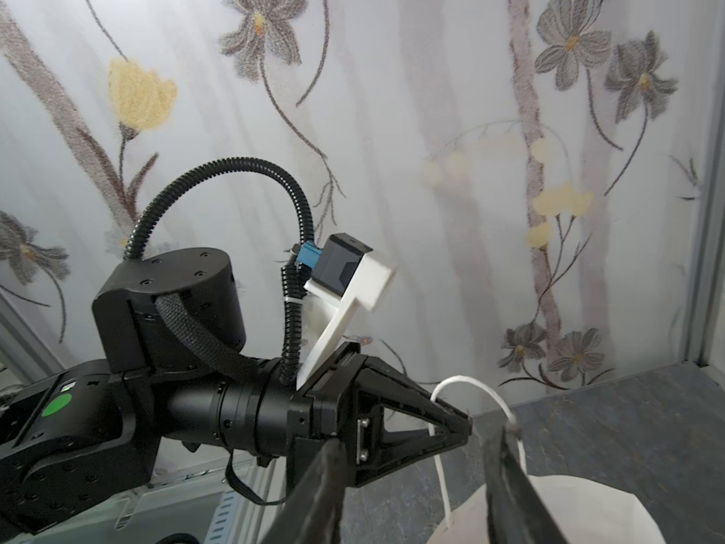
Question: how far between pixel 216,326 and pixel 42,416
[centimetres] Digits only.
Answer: 10.3

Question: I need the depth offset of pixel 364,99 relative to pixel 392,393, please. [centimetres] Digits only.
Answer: 20.4

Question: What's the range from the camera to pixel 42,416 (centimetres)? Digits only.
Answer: 23.6

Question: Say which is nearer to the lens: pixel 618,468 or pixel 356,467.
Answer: pixel 356,467

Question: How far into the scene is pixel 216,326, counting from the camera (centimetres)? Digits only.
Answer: 23.5

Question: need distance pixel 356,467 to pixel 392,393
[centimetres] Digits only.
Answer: 4.8

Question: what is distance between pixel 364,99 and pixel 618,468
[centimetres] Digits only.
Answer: 58.0

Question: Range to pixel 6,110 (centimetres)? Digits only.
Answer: 46.6

